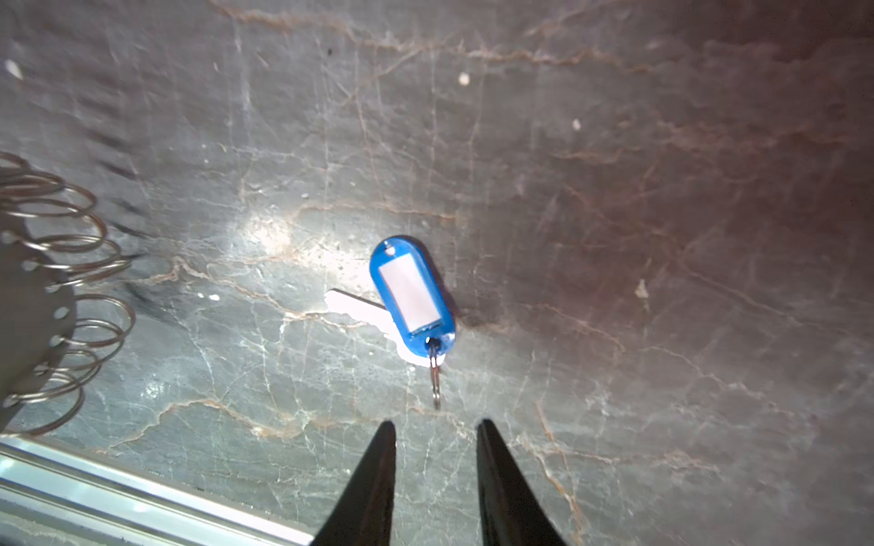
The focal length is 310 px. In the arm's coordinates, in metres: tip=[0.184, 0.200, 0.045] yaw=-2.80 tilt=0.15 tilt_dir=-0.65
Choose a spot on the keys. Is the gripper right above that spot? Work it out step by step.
Keys: at (412, 293)
Where the gripper would land: (441, 366)
Error right in the image ≈ -0.012 m
Error up in the image ≈ 0.031 m
Image right, in the arm's axes = (cos(yaw), sin(yaw)) = (cos(-2.80), sin(-2.80)) = (-0.942, -0.335)
Image up, in the arm's axes = (-sin(yaw), cos(yaw)) = (0.335, -0.942)
Move = error right * image right + error up * image up = -0.012 * (-0.942, -0.335) + 0.031 * (0.335, -0.942) = (0.022, -0.025) m
Goal = tip + move = (0.184, 0.200) + (0.022, -0.025) = (0.206, 0.175) m
Length of the move = sqrt(0.022^2 + (-0.025)^2) = 0.033 m
Lined up (within 0.02 m)? 0.033 >= 0.02, so no
